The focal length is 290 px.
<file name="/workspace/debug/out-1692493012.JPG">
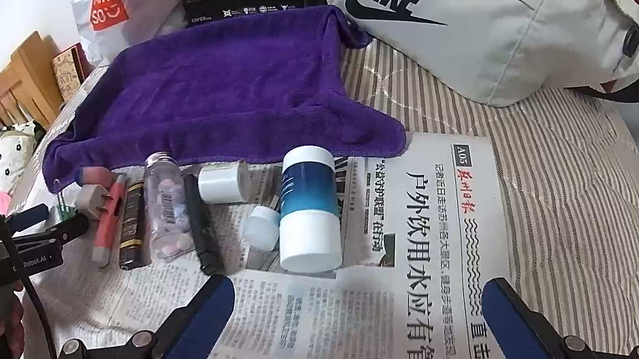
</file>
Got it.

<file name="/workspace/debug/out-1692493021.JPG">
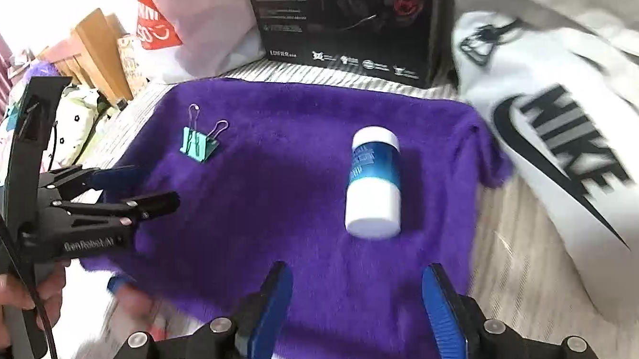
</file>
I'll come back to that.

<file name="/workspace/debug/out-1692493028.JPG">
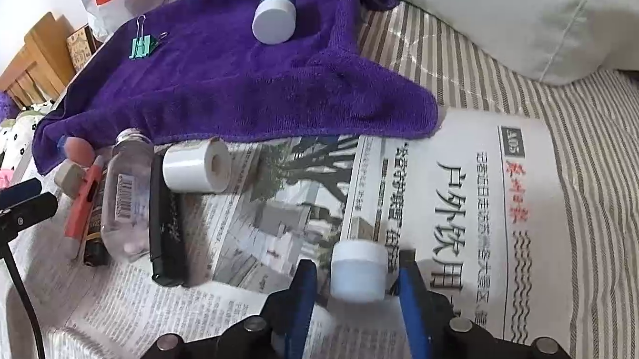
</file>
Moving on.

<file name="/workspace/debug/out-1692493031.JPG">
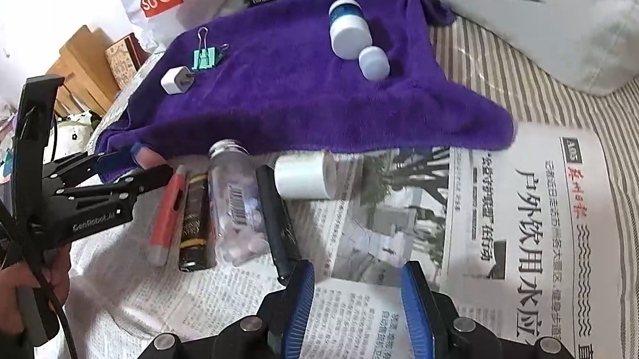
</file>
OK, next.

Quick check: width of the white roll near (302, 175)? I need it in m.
0.038 metres
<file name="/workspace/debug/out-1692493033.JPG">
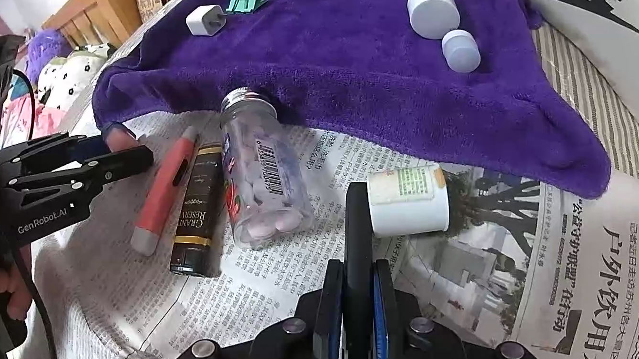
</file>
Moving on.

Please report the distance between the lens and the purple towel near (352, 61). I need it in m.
0.184 metres
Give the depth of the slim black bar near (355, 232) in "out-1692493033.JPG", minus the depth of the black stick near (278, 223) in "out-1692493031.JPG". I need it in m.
-0.045 metres
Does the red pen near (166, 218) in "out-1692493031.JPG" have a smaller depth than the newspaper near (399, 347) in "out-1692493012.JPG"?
nope
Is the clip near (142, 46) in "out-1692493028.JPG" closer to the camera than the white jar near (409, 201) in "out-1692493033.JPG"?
nope
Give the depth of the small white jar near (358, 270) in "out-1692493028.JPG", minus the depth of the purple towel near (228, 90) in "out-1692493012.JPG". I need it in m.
-0.165 metres
